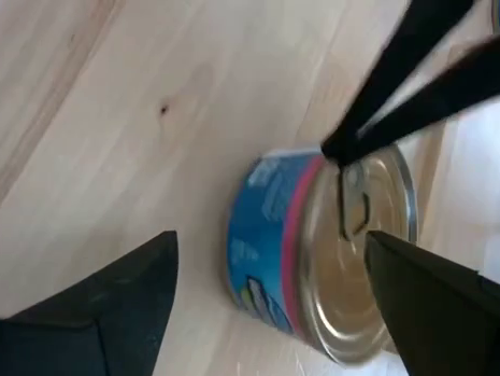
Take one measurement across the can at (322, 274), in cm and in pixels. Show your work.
Actual span ≈ 6.7 cm
Edges: (319, 151), (324, 352)
Span in pixels = √((324 − 319)² + (352 − 151)²) = 201 px
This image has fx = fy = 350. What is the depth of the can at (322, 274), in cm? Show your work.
Depth = focal length × actual span / span in pixels = 350 × 6.7 / 201 = 11.7 cm
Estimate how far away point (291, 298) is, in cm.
11.4
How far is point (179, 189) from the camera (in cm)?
13.2
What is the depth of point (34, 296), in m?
0.10
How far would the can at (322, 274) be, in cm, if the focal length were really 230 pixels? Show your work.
Depth = focal length × actual span / span in pixels = 230 × 6.7 / 201 = 7.7 cm
